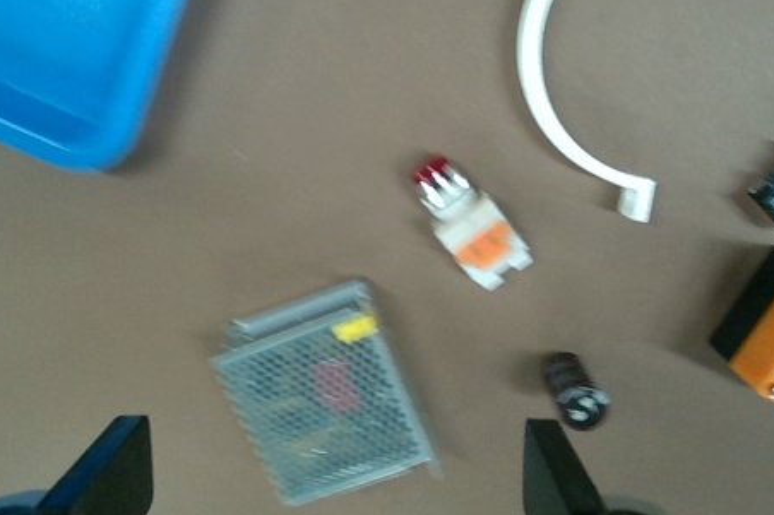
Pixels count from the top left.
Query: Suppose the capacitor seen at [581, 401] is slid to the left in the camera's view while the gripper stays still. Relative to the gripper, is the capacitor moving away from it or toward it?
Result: toward it
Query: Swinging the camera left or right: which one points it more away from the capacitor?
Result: left
